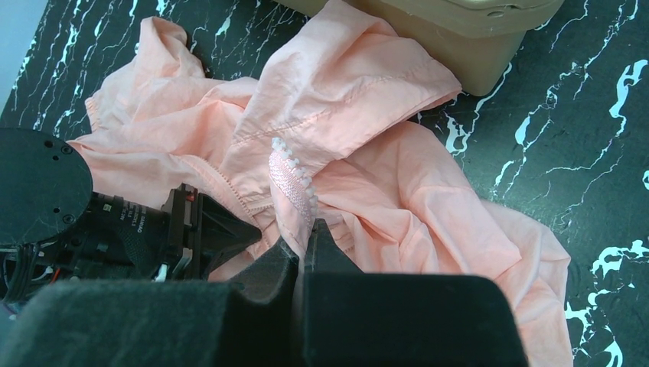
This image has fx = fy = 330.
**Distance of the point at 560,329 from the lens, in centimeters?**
~26.0 cm.

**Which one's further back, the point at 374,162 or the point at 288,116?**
The point at 374,162.

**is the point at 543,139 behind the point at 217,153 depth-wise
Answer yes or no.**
No.

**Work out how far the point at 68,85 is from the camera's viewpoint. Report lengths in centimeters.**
~51.8 cm.

